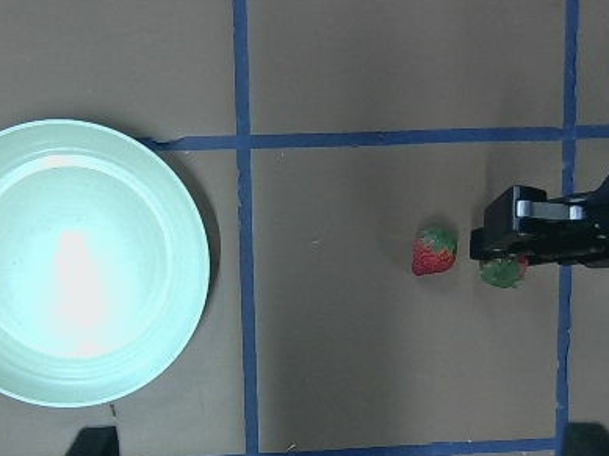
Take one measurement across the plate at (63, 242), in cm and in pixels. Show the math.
Actual span ≈ 19.6 cm
Opposite edges: (61, 119), (61, 406)
Span in pixels = 406 - 119 = 287 px
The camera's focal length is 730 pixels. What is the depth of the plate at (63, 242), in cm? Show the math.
Depth = focal length × actual span / span in pixels = 730 × 19.6 / 287 = 49.9 cm
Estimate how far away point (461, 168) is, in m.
0.532
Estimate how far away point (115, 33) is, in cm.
50.5
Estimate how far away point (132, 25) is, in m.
0.505
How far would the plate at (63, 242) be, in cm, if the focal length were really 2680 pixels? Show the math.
Depth = focal length × actual span / span in pixels = 2680 × 19.6 / 287 = 183.0 cm
